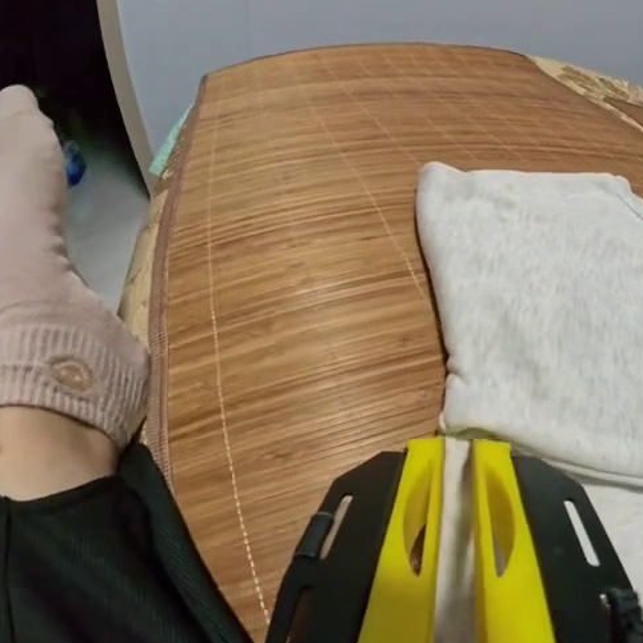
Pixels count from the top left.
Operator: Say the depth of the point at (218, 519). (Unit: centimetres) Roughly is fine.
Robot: 20 cm
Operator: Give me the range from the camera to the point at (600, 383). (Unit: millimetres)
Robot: 197 mm
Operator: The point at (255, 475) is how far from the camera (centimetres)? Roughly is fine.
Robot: 22 cm
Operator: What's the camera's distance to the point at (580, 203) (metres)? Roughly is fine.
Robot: 0.36 m
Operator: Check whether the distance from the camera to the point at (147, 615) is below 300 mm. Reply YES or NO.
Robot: YES
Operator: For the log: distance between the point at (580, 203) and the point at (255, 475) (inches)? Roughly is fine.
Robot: 16 in
